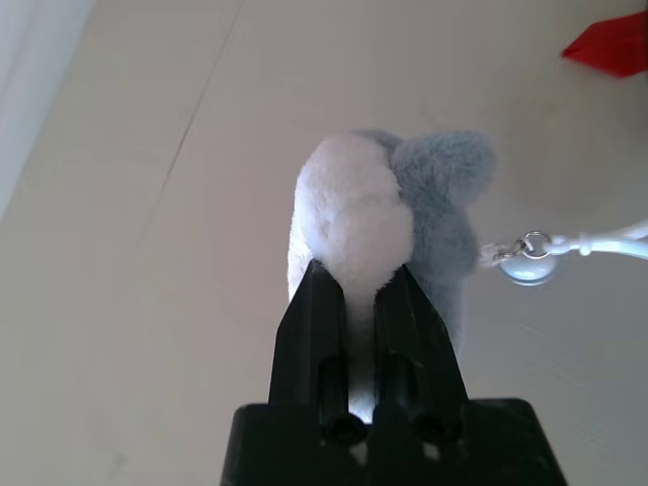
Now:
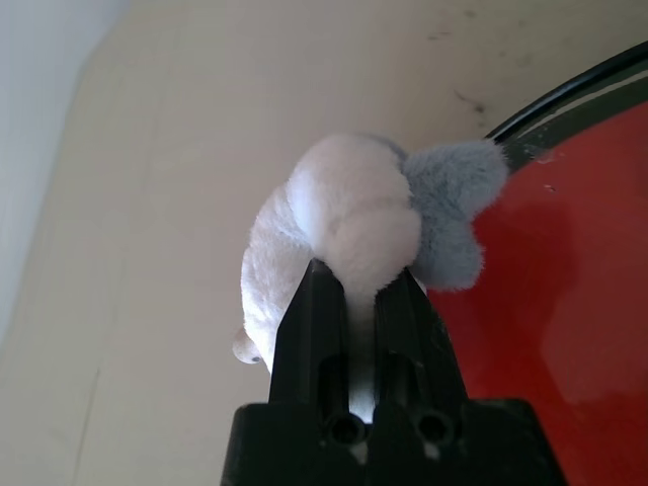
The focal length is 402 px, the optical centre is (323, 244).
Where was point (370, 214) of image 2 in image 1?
moved
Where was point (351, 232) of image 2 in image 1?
moved
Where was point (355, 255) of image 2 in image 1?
moved
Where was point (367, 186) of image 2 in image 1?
moved
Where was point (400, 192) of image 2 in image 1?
moved
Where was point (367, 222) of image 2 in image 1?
moved
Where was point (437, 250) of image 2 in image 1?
moved
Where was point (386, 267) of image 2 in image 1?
moved
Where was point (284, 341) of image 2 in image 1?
on the gripper
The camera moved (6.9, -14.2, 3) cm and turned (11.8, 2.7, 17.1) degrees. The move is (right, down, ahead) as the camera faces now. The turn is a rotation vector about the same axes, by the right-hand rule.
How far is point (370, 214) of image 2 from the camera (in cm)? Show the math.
Match in image 1: it moved, so can't triangulate
Estimated depth ≈ 10.9 cm
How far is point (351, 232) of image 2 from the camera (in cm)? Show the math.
Match in image 1: it moved, so can't triangulate
Estimated depth ≈ 11.0 cm
